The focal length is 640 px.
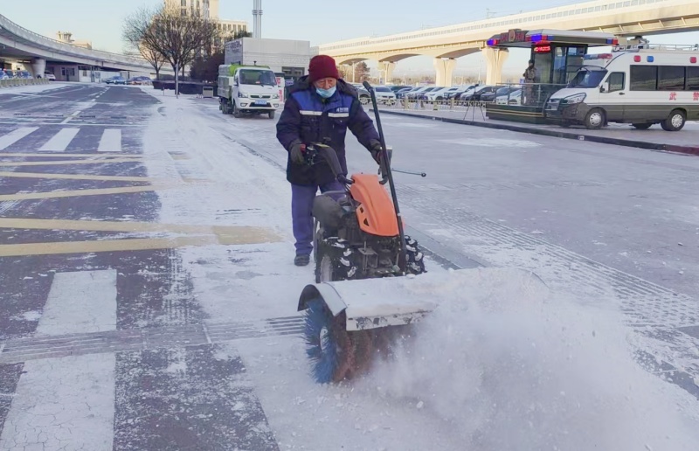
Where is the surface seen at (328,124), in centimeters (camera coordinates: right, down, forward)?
(-16, -77, 492)

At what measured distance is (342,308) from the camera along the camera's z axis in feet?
10.0

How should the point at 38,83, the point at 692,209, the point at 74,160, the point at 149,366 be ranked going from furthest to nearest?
the point at 38,83 → the point at 74,160 → the point at 692,209 → the point at 149,366

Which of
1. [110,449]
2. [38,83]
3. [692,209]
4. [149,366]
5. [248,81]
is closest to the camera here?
[110,449]

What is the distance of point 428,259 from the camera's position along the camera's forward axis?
5797 mm

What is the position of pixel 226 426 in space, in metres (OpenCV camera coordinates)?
(-0.57, 0.92, 2.97)

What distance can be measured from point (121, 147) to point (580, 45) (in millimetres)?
18055

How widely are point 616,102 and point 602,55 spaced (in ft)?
6.53

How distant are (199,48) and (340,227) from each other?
69.7m

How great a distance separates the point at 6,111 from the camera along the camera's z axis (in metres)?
24.2

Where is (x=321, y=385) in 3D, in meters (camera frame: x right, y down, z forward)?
(-0.15, 0.82, 3.32)

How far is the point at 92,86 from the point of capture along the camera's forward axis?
2980 inches

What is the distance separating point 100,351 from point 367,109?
106 ft

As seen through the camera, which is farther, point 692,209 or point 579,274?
point 692,209

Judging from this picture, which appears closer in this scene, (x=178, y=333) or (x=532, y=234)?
(x=178, y=333)

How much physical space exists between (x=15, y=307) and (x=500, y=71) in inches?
3087

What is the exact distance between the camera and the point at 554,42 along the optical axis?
2412cm

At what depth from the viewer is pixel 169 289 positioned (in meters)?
4.82

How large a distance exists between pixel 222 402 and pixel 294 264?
237cm

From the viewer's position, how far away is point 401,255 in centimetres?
400

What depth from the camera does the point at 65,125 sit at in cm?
1903

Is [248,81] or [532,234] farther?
[248,81]

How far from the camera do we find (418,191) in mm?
9477
